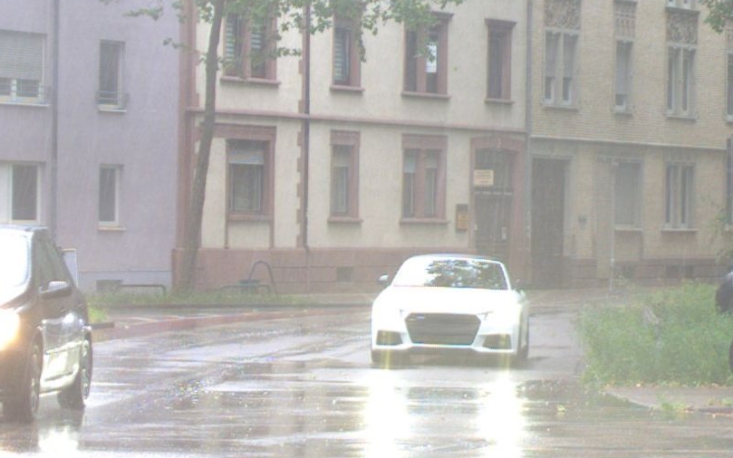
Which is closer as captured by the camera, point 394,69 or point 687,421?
point 687,421

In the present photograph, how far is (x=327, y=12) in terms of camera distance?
63.4 meters

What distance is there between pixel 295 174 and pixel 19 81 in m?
10.8

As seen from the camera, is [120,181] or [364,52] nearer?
[120,181]

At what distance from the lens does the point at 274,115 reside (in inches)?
2960

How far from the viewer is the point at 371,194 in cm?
7967

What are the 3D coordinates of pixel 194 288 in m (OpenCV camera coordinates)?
(-3.67, 1.25, 66.25)

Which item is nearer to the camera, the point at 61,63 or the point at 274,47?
the point at 61,63

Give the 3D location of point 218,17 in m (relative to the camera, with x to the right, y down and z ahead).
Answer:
(-3.49, -4.94, 73.20)

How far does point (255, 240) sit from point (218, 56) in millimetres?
4588

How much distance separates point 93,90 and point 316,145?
881 cm

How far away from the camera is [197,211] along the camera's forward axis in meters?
72.9

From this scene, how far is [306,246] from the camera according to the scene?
250 ft

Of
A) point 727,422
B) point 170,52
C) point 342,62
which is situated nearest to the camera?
point 727,422

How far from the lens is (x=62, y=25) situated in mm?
68468

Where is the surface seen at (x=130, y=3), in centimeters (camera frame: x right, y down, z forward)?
(-533, -509, 7053)

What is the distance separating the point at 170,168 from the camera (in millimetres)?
71967

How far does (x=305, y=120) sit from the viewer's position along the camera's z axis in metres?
76.3

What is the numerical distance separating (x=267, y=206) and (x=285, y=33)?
431 centimetres

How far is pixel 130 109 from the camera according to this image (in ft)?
232

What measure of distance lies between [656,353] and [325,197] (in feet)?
145

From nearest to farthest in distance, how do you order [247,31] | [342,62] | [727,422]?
1. [727,422]
2. [247,31]
3. [342,62]

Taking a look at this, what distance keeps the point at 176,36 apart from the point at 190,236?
4.66 meters
